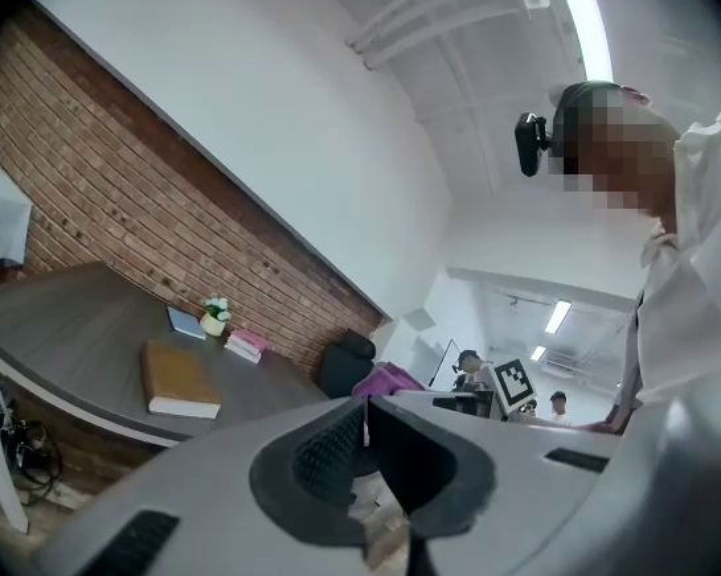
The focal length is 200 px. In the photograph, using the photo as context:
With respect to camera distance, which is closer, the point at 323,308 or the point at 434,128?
the point at 323,308

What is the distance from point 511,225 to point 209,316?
2.435 m

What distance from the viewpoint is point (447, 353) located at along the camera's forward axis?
2.409 metres

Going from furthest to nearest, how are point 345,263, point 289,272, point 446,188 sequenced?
point 446,188
point 345,263
point 289,272

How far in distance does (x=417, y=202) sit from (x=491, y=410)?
1842mm

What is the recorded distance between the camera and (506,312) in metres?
3.493

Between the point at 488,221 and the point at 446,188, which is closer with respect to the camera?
the point at 488,221

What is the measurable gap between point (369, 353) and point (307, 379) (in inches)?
24.73

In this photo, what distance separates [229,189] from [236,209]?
0.109 m

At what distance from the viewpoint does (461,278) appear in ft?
6.244

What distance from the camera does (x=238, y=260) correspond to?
0.967 m

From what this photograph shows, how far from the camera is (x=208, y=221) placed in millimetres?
827

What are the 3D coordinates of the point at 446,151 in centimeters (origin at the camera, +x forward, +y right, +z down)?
(174.4, 87.3, -141.8)

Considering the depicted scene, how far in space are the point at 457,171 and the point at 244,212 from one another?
82.11 inches

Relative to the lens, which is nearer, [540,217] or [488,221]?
[540,217]

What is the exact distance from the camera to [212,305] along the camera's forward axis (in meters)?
0.784

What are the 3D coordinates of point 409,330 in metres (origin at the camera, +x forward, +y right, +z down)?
(1.881, 0.477, 0.418)

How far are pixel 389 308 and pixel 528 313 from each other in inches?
129.71

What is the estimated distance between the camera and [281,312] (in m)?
1.183

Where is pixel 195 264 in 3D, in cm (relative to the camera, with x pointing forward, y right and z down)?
(81.6, -80.8, -12.2)

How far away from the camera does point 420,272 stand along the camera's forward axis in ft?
6.235

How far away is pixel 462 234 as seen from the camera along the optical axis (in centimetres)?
194.4

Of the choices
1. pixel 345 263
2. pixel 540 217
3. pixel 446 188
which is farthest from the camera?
pixel 446 188
